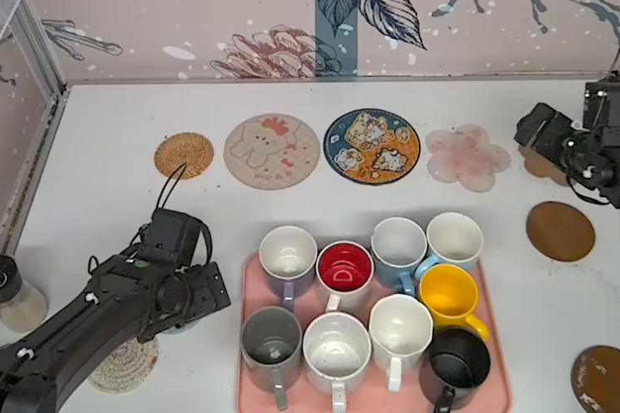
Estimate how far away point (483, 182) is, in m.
1.07
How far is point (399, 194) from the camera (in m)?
1.07
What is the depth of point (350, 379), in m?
0.76
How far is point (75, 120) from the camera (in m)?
1.18
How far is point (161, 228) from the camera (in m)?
0.73
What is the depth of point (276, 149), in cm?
112.0
